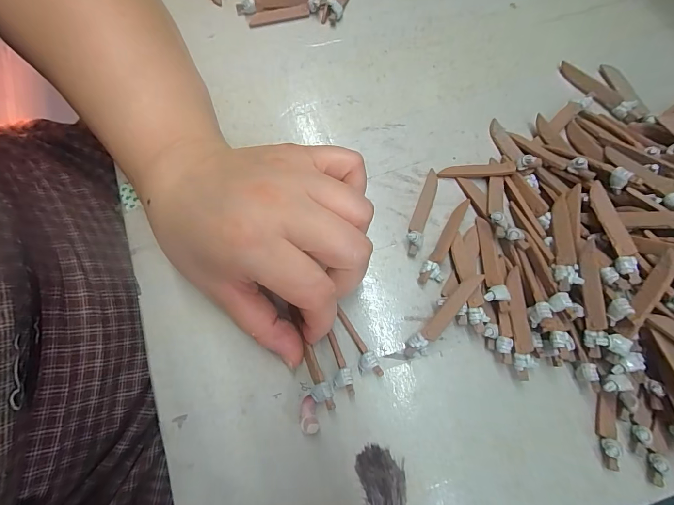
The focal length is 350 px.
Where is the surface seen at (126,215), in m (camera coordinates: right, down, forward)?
(-0.135, -0.024, 0.225)

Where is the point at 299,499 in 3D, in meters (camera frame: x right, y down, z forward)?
(-0.019, 0.126, 0.179)

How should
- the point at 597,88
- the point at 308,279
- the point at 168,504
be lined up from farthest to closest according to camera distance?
the point at 168,504 > the point at 597,88 > the point at 308,279

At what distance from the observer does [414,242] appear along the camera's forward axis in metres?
0.21

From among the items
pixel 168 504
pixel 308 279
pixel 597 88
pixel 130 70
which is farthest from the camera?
pixel 168 504

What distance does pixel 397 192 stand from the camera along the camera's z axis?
225mm

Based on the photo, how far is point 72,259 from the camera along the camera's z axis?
27.5cm

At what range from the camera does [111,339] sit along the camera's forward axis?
0.911 feet

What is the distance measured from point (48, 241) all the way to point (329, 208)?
24.5 cm

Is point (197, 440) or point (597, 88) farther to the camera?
point (597, 88)

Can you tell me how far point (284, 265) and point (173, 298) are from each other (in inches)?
3.89

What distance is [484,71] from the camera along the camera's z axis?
247 mm

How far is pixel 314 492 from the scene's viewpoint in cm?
18.0

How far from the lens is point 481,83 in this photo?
244 millimetres

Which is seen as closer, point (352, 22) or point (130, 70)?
point (130, 70)

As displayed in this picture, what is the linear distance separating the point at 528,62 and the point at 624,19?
0.263 ft

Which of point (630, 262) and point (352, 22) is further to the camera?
point (352, 22)

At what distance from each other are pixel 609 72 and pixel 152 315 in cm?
33.6

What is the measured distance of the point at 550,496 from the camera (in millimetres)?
177

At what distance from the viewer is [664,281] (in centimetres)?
16.4

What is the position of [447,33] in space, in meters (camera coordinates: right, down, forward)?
(0.080, -0.159, 0.254)

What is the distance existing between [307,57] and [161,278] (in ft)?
0.60

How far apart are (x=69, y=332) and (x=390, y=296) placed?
0.23 m
